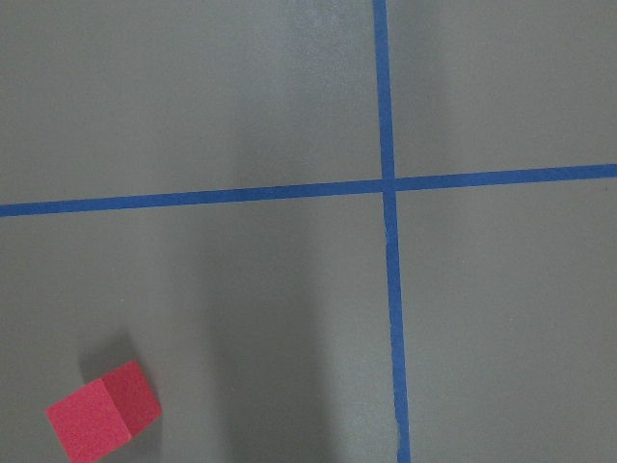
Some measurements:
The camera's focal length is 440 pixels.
How much distance separates the camera from the spot at pixel (344, 132)? No need to be exact.
Answer:
14 in.
What is the distance between the spot at pixel (523, 258) and the spot at pixel (26, 408), measured point to point? No need to be exact.
Answer:
17 in.
Taking 6 in as the threshold, is the spot at pixel (292, 73) beyond it from the camera?
Answer:
Yes.
How far is the spot at pixel (21, 301) from the spot at pixel (102, 336)? No need to be exact.
Answer:
3 in.
Depth estimate for the spot at pixel (523, 258), please. No need to be exact.
Answer:
13 in.
Using depth, how far is the spot at pixel (292, 73) from the spot at pixel (49, 173)? No need to be exact.
Answer:
9 in.
